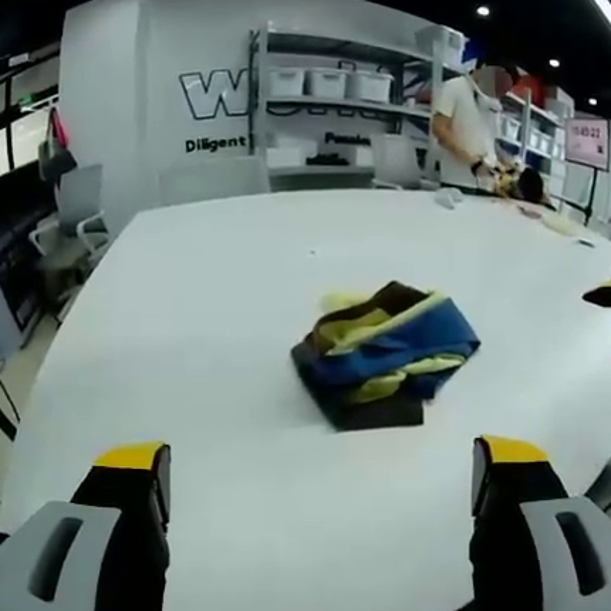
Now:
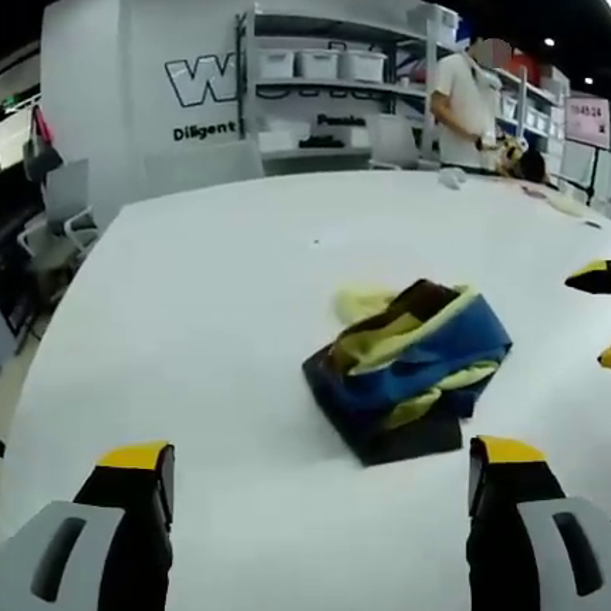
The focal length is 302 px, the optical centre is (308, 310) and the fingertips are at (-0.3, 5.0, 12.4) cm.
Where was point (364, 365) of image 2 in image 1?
[339, 348]
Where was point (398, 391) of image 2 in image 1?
[366, 370]
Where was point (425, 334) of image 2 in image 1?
[394, 326]
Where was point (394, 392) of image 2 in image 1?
[363, 370]
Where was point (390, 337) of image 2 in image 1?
[363, 327]
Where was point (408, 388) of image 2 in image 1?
[375, 368]
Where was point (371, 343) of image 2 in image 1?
[346, 331]
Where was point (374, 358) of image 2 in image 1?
[348, 342]
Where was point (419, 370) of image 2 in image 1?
[385, 354]
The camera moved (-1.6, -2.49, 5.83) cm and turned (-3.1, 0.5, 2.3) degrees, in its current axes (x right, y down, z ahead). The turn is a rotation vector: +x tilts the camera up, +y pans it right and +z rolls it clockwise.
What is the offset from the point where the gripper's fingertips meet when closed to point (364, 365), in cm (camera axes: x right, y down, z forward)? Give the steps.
In image 1: (339, 348)
Lens distortion: small
With the camera's turn undone = (339, 348) rotated by (3.1, -0.5, -2.3) degrees = (337, 330)
Parallax in y = 330 - 365 = -35 px
Pixels from centre = 330 - 310 = 20 px
Depth = (focal length × move down - pixels from centre × move ahead) / parallax = (302 × (-2.49) - 20 × 5.83) / (-35) = (-751.98 - 116.6) / (-35) = -868.58 / (-35) = 24.8 cm
Right of the camera ≈ 4.7 cm
Down from the camera ≈ 4.7 cm
From the fingertips = (right, down, depth) - fingertips = (4.7, 4.7, 24.8) - (-0.3, 5.0, 12.4) = (5.0, -0.3, 12.4) cm
Between the fingers? no
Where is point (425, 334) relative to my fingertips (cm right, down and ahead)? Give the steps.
In image 1: (394, 326)
Lens distortion: too large to triangulate
Estimated depth ≈ 25.4 cm
Right of the camera ≈ 10.4 cm
Down from the camera ≈ 2.2 cm
From the fingertips = (right, down, depth) - fingertips = (10.4, 2.2, 25.4) - (-0.3, 5.0, 12.4) = (10.7, -2.8, 13.0) cm
Between the fingers? no
